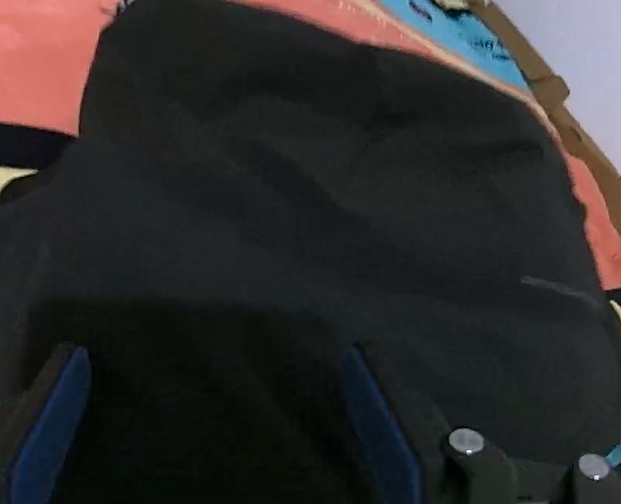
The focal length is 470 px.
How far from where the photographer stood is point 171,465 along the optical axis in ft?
0.344

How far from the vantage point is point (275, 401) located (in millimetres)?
120

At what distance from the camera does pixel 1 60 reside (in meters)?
0.251

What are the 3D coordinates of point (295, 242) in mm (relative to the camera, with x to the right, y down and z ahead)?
(-5, -3, 148)

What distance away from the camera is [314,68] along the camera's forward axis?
182 millimetres

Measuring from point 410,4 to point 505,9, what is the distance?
474 mm

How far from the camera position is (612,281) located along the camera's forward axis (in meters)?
0.736

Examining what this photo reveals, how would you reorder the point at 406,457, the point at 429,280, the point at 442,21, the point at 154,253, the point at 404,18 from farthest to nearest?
1. the point at 442,21
2. the point at 404,18
3. the point at 429,280
4. the point at 154,253
5. the point at 406,457

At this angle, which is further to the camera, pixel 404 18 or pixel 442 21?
pixel 442 21

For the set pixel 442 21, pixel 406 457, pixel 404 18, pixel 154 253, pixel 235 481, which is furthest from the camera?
pixel 442 21

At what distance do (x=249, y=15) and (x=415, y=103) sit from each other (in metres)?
0.080

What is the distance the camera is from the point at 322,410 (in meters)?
0.122

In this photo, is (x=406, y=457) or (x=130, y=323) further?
(x=130, y=323)

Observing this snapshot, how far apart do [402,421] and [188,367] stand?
59mm

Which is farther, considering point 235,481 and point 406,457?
point 235,481

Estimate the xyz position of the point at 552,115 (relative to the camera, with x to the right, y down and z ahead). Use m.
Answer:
(0.645, -0.335, 1.073)

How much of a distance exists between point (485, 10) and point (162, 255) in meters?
1.521

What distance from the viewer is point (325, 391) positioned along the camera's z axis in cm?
12.5

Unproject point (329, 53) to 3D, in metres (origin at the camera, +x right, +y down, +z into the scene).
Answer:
(0.010, -0.081, 0.183)

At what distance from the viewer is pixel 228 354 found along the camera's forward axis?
0.405ft

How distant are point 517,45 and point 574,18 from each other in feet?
0.679

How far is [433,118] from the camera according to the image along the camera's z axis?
18.7 cm

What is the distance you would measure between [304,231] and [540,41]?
1.340 metres
